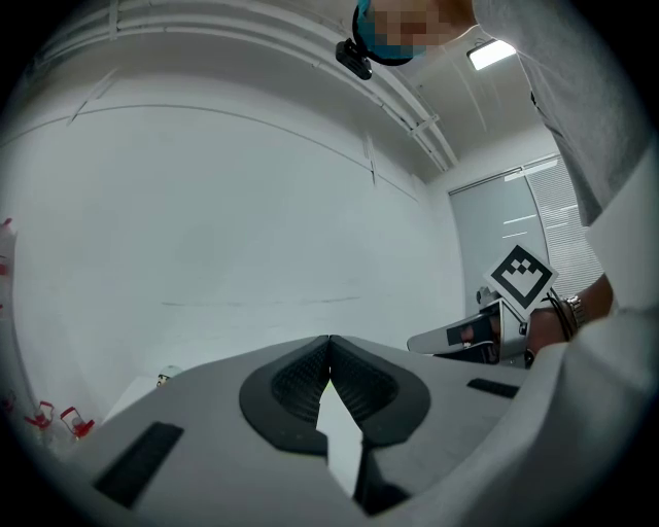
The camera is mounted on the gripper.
- Tell me which of the spot at (x=344, y=121) and the white wall at (x=228, y=227) is more distant from the lens.
- the spot at (x=344, y=121)
- Along the viewing direction, how far away is the spot at (x=380, y=170)? Answer in mm. Roughly is fine. Write numbers in words.
- one thousand two hundred forty-eight millimetres
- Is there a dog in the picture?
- No, there is no dog in view.
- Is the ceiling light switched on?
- Yes, it's lit.
- Please compute the straight-line distance between the spot at (x=429, y=287) and the white wall at (x=228, y=227). Answer in mm. Roughly is fine. Write numbers in words.
- one thousand seven hundred ninety-six millimetres
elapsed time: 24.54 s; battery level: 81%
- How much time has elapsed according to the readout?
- The elapsed time is 24.54 s.
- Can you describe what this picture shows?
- A fisheye view from a gripper with black fingers shows a white-walled room with pipes overhead, a person in a grey top on the right, and a black-and-white patterned square marker near their wrist.
